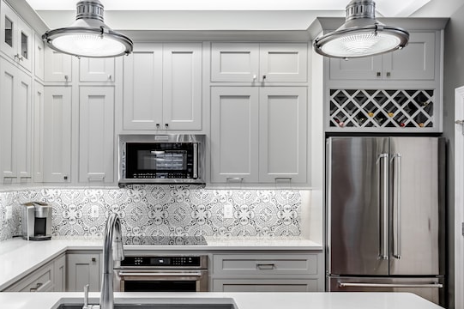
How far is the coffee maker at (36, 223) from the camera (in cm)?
367.4
